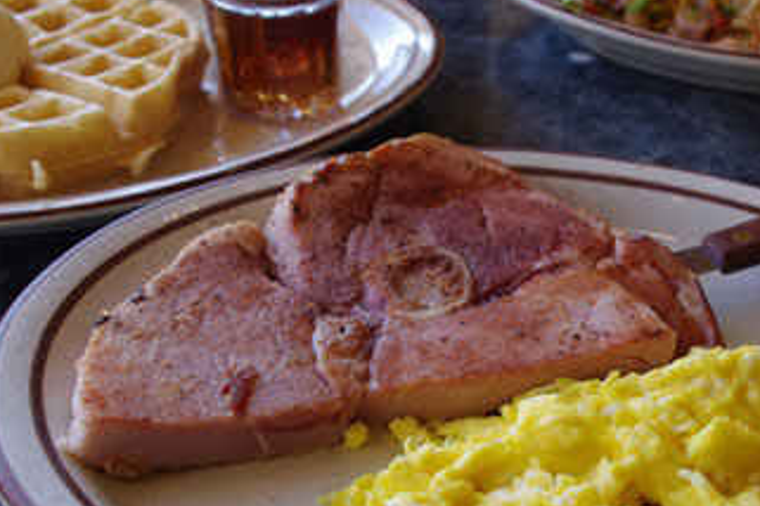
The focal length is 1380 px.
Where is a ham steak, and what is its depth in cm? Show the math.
Location: (375, 310)
Endpoints: (76, 381), (664, 249)
Span in the image = sqrt((664 - 76)**2 + (381 - 249)**2) = 603 px
True span ~ 17.0 cm
Depth = focal length * true span / span in the image = 1380 * 17.0 / 603 = 38.9 cm
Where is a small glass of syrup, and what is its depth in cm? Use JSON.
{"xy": [278, 36], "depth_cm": 53.2}
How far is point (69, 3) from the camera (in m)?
0.601
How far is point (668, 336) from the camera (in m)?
0.383
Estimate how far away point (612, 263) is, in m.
0.403
